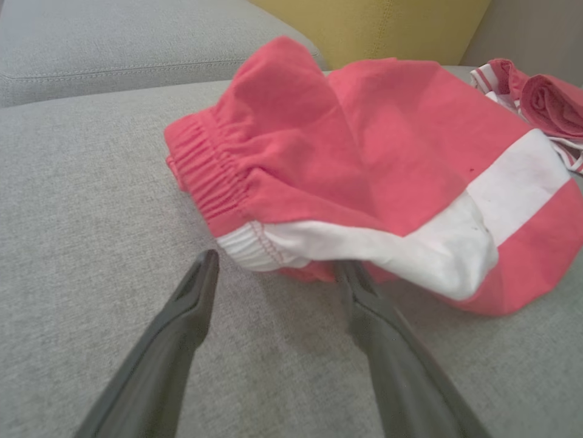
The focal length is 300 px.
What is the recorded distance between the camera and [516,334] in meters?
0.141

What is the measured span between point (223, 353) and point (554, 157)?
202 millimetres

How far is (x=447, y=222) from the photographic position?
0.436 ft

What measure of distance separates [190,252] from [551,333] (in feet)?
0.596

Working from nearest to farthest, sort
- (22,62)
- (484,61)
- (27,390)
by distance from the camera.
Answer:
(27,390)
(22,62)
(484,61)

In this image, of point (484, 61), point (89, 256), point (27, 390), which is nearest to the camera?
point (27, 390)

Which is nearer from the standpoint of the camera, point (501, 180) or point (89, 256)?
point (89, 256)

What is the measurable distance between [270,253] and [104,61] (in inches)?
17.58

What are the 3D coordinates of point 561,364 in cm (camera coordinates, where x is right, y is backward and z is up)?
(12.6, -13.6, -6.8)

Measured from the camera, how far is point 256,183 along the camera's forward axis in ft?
0.305

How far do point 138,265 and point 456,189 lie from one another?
154 millimetres

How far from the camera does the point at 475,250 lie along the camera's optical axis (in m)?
0.125

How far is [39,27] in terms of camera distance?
1.339 feet

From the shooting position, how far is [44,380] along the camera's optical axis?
0.094 metres

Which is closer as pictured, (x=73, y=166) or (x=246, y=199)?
(x=246, y=199)

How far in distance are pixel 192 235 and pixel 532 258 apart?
0.173 m

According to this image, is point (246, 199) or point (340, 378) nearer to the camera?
point (246, 199)

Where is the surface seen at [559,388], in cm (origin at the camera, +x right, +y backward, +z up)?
(11.9, -12.9, -7.5)

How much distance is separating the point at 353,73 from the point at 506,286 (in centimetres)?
13.4

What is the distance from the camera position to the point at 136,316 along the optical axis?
0.114 meters

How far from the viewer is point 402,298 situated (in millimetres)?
142

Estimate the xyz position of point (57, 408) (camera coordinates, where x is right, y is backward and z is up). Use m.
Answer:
(-0.078, -0.089, -0.063)

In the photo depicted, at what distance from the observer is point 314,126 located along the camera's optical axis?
0.113 metres
